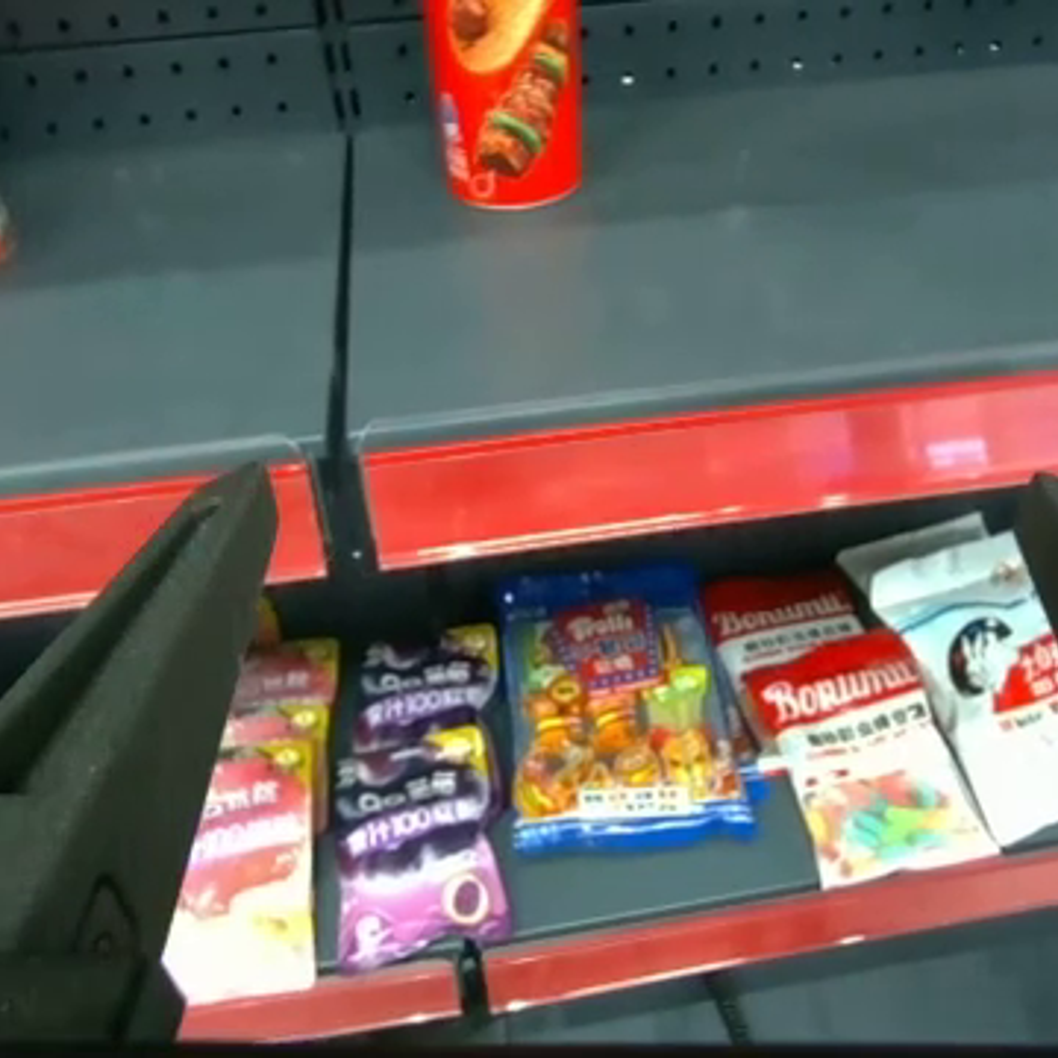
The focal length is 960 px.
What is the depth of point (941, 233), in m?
0.416
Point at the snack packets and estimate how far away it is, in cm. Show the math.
Position in the image: (612, 721)
Endpoints: (513, 715), (727, 702)
Apparent size = √((727 − 513)² + (715 − 702)²) = 214 px
Actual size ≈ 15.4 cm
Depth = focal length × actual size / apparent size = 960 × 15.4 / 214 = 69.1 cm
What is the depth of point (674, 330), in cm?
36.2
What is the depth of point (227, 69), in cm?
50.5
